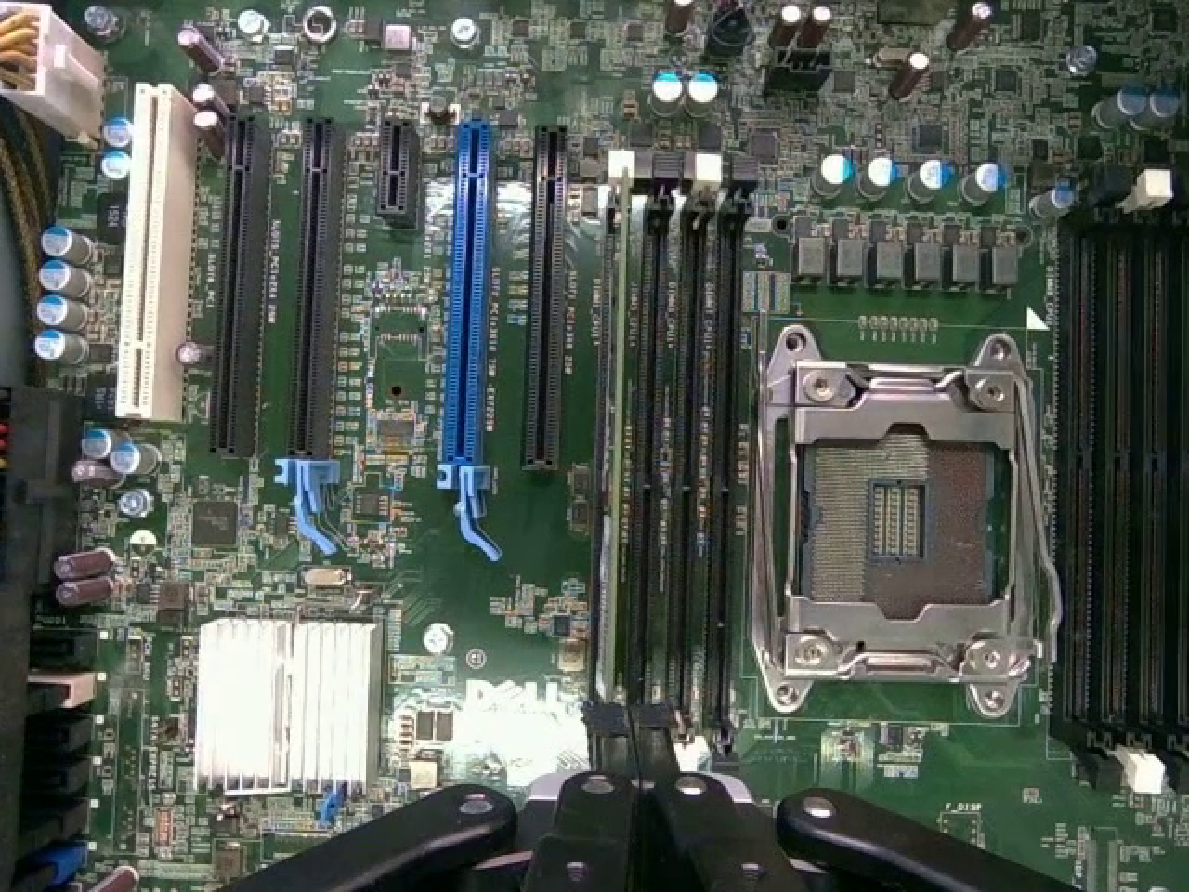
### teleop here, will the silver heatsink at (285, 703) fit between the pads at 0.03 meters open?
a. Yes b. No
b

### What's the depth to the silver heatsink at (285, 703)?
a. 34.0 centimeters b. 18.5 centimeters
b

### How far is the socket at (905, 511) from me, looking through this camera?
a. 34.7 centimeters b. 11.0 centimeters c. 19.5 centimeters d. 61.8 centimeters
c

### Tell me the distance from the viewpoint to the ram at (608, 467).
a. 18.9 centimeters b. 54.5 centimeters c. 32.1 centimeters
a

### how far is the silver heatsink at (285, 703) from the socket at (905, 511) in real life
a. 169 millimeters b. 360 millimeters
a

